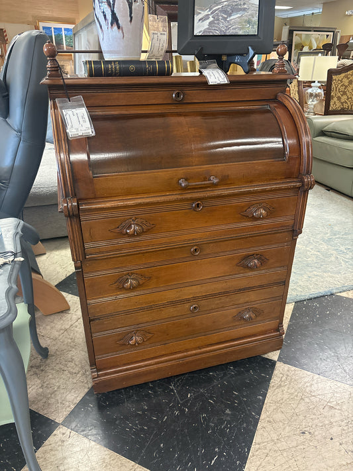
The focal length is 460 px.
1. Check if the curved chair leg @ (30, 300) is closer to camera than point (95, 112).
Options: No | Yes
No
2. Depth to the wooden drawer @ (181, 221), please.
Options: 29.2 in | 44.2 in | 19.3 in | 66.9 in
66.9 in
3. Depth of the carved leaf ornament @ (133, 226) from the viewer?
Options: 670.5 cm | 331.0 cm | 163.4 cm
163.4 cm
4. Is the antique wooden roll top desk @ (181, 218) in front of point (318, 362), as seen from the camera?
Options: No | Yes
Yes
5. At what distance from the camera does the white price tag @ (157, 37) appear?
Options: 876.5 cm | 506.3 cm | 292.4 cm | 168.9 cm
168.9 cm
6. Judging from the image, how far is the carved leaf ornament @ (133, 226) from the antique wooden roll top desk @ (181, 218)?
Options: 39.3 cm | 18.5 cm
18.5 cm
